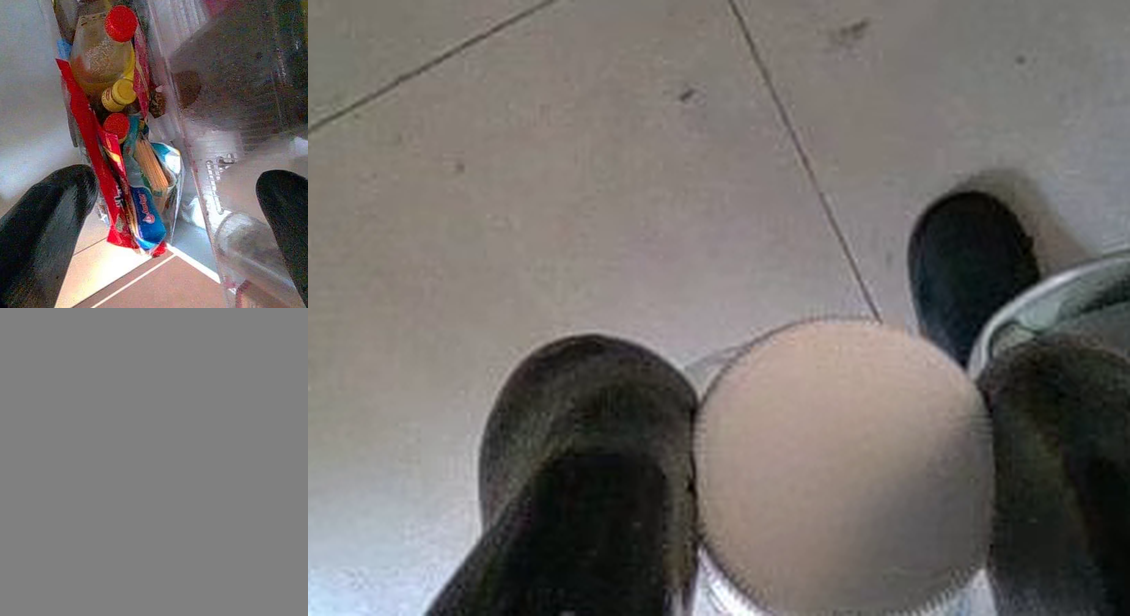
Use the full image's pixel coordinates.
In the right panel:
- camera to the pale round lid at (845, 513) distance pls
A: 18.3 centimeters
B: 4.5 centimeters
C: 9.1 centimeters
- C
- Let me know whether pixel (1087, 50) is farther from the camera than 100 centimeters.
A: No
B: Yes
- A
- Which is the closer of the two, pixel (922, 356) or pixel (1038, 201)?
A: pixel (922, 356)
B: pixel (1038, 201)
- A
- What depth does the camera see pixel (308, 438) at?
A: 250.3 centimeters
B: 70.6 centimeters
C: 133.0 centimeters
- B
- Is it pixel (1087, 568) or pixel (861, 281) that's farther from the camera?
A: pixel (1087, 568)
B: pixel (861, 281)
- B
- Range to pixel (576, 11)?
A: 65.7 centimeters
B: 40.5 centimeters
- A
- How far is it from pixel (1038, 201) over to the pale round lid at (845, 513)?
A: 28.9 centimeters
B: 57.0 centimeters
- B
